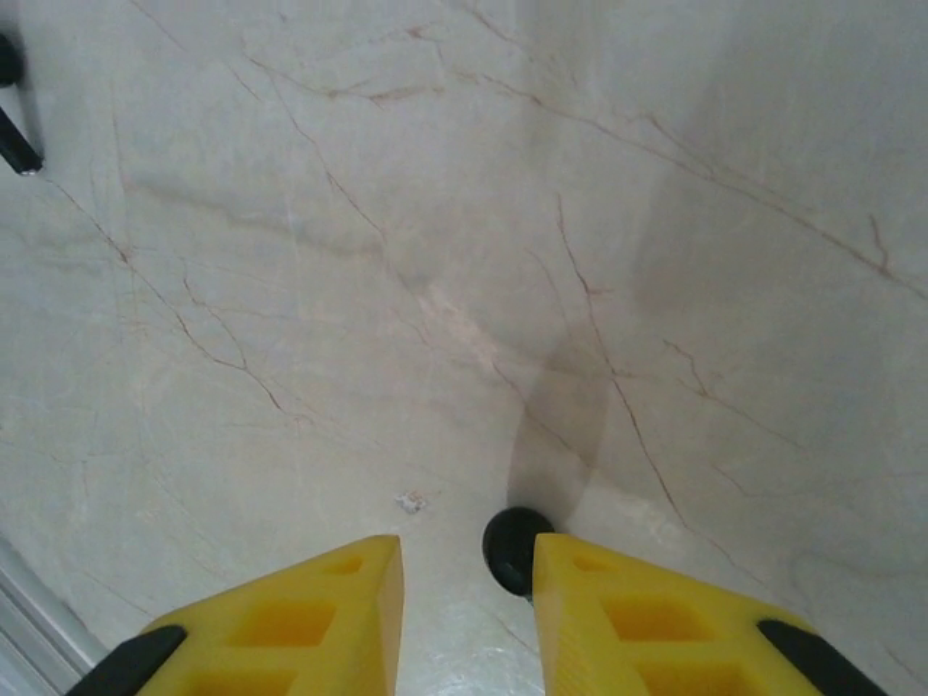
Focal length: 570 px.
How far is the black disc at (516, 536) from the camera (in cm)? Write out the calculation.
True size ≈ 1.5 cm
Opposite edges: (500, 584), (527, 508)
Apparent size = sqrt((527 - 500)^2 + (584 - 508)^2) = 81 px
Distance from the camera = focal length * true size / apparent size = 570 * 1.5 / 81 = 10.6 cm
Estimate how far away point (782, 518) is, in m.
0.093
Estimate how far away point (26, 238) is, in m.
0.146
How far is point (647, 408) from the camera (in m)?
0.096
